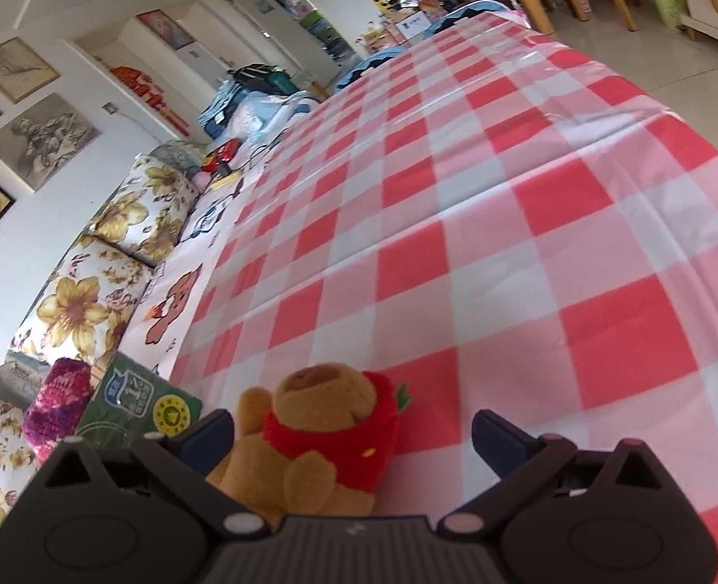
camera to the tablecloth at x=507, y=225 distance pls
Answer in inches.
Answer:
Close to 8.3 in.
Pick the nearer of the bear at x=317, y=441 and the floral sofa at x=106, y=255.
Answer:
The bear is nearer.
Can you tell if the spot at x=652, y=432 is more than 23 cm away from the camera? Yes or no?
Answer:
No
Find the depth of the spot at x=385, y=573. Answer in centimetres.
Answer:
4.2 cm.
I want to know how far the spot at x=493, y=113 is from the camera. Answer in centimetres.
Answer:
It's 30.3 cm away.
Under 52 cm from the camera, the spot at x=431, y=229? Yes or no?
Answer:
Yes
